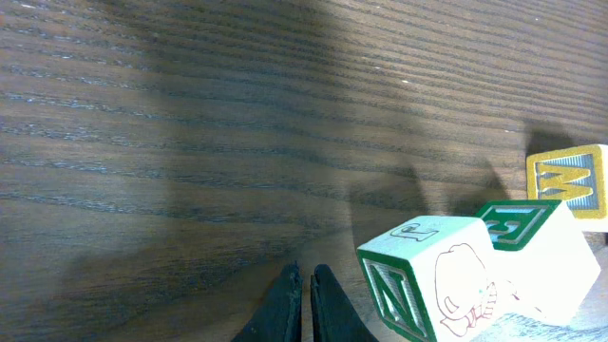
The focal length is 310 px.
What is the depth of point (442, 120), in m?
0.130
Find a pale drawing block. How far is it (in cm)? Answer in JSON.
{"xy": [545, 259], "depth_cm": 9.9}
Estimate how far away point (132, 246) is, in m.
0.084
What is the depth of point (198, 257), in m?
0.090
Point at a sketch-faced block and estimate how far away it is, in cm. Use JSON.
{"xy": [425, 261], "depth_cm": 8.2}
